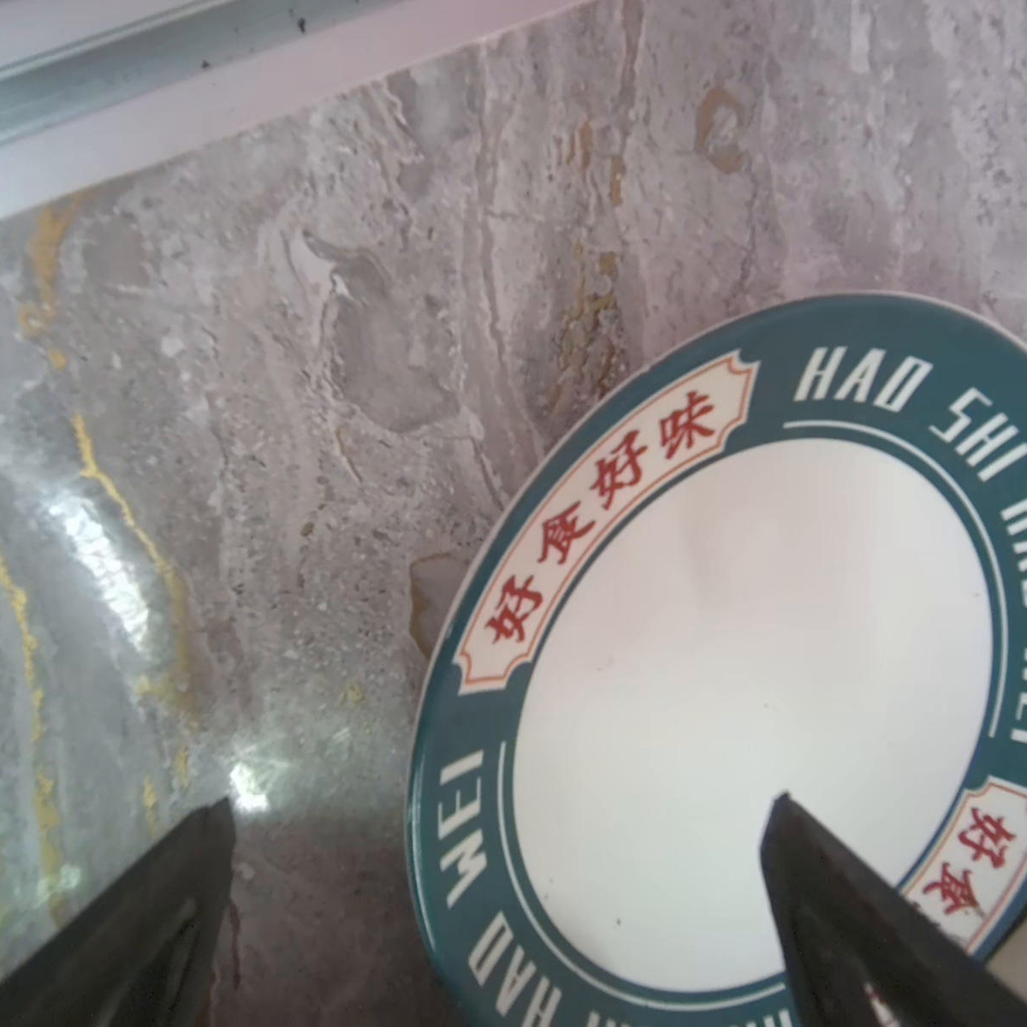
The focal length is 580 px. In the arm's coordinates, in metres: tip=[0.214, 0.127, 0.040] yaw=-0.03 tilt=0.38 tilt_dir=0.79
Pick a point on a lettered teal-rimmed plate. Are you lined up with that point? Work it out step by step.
Lettered teal-rimmed plate: pixel (748, 677)
Going straight down, the gripper lands at: (469, 775)
Gap right in the picture ≈ 0.069 m
Gap up in the picture ≈ 0.005 m
Picture right, in the arm's axes = (cos(yaw), sin(yaw)) = (cos(-0.03), sin(-0.03)) = (1.000, -0.030)
Picture up, in the arm's axes = (-sin(yaw), cos(yaw)) = (0.030, 1.000)
Move = gap right · picture right + gap up · picture up = 0.069 · (1.000, -0.030) + 0.005 · (0.030, 1.000) = (0.069, 0.003) m
Goal = tip + move = (0.214, 0.127) + (0.069, 0.003) = (0.283, 0.130) m
Length of the move = √(0.069² + 0.003²) = 0.069 m
Lined up (within 0.02 m)? 0.069 ≥ 0.02, so no
